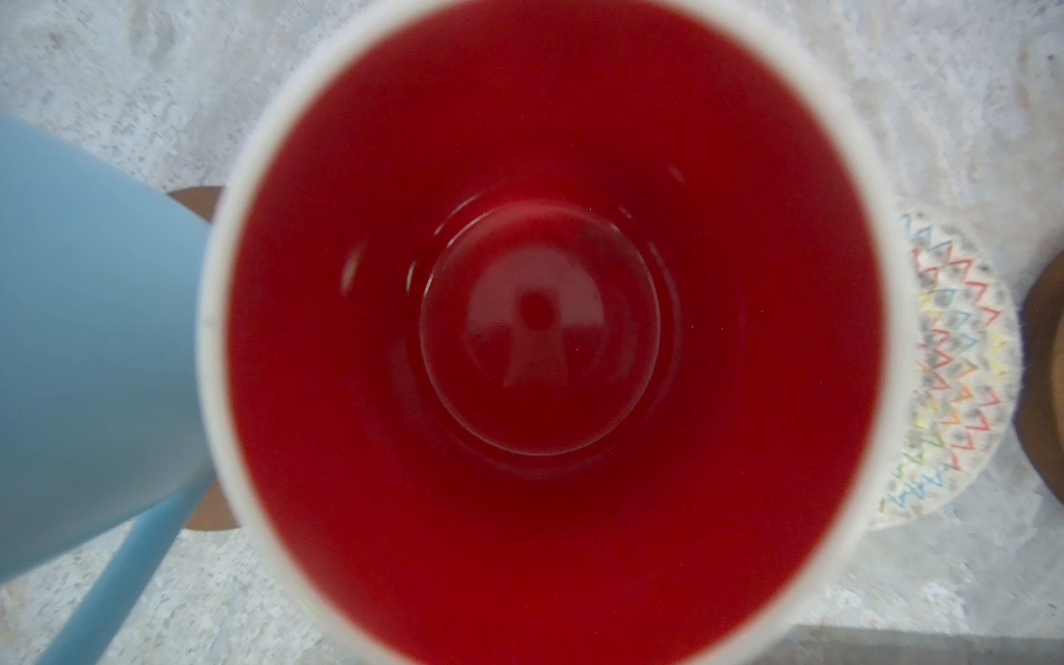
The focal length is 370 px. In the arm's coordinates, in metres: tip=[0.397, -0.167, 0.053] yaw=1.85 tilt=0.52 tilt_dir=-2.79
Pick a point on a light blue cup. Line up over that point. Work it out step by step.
Light blue cup: at (101, 245)
Where the gripper would land: (524, 500)
Error right in the image ≈ -0.067 m
Error up in the image ≈ 0.064 m
Image right, in the arm's axes = (cos(yaw), sin(yaw)) = (cos(1.85), sin(1.85)) = (-0.276, 0.961)
Image up, in the arm's axes = (-sin(yaw), cos(yaw)) = (-0.961, -0.276)
Move = error right × image right + error up × image up = -0.067 × (-0.276, 0.961) + 0.064 × (-0.961, -0.276) = (-0.043, -0.082) m
Target = tip + move = (0.397, -0.167) + (-0.043, -0.082) = (0.354, -0.249) m
Distance to move = √((-0.043)² + (-0.082)²) = 0.093 m
Lined up before moving (within 0.02 m)? 0.093 ≥ 0.02, so no
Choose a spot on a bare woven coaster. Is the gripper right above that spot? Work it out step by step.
Bare woven coaster: at (944, 398)
Where the gripper would land: (524, 500)
Error right in the image ≈ 0.139 m
Error up in the image ≈ 0.035 m
Image right, in the arm's axes = (cos(yaw), sin(yaw)) = (cos(1.85), sin(1.85)) = (-0.276, 0.961)
Image up, in the arm's axes = (-sin(yaw), cos(yaw)) = (-0.961, -0.276)
Move = error right × image right + error up × image up = 0.139 × (-0.276, 0.961) + 0.035 × (-0.961, -0.276) = (-0.072, 0.124) m
Target = tip + move = (0.397, -0.167) + (-0.072, 0.124) = (0.325, -0.043) m
Distance to move = √((-0.072)² + 0.124²) = 0.143 m
Lined up (within 0.02 m)? 0.143 ≥ 0.02, so no
